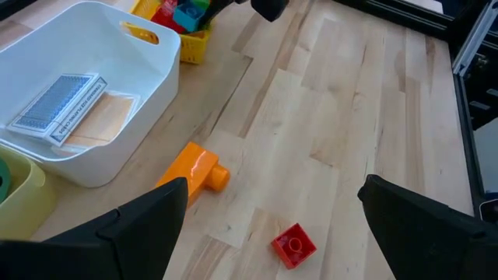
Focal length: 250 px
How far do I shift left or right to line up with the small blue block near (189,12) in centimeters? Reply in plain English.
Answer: My estimate is 9.4 cm to the left.
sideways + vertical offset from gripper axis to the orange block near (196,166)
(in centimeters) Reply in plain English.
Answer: Shift 6.9 cm to the left and 6.0 cm down.
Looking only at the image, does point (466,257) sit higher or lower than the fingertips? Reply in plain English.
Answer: Point (466,257) is lower in the image.
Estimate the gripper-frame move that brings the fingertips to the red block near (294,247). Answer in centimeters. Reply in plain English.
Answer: Using the gripper's own axes, the move from the fingertips to the red block near (294,247) is 3.4 cm to the right, 13.4 cm down and 10.9 cm forward.
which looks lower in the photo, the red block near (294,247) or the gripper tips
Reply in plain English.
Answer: The red block near (294,247) is lower in the photo.
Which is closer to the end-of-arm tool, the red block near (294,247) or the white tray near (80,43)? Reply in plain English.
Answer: The red block is closer.
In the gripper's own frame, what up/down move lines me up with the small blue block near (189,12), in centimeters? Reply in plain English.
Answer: It's 10.4 cm up.
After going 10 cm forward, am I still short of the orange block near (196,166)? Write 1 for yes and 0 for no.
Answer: 1
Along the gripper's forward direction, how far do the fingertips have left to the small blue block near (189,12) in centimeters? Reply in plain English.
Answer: 27.5 cm ahead.
